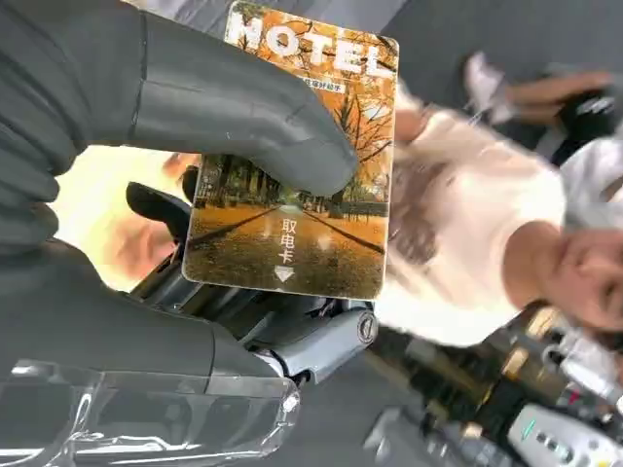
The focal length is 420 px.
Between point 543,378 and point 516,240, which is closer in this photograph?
point 516,240

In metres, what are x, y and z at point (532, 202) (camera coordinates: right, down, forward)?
(0.359, -0.050, 0.657)

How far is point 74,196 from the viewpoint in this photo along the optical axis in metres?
0.438

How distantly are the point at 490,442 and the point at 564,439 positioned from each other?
279mm

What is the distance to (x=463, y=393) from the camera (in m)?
1.689

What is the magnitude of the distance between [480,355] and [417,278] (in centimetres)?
119.3

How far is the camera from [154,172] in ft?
1.576

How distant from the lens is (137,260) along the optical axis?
51.2cm

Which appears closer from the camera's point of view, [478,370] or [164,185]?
[164,185]

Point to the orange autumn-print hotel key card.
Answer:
[318,233]

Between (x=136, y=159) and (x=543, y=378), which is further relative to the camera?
(x=543, y=378)

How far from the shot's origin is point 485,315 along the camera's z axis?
2.244 feet

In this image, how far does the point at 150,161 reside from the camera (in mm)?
471

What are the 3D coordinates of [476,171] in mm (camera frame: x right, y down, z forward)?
(283, -106, 703)

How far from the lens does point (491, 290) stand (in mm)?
666

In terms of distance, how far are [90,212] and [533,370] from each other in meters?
1.647

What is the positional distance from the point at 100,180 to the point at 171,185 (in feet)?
0.249

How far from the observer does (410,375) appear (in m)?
1.876
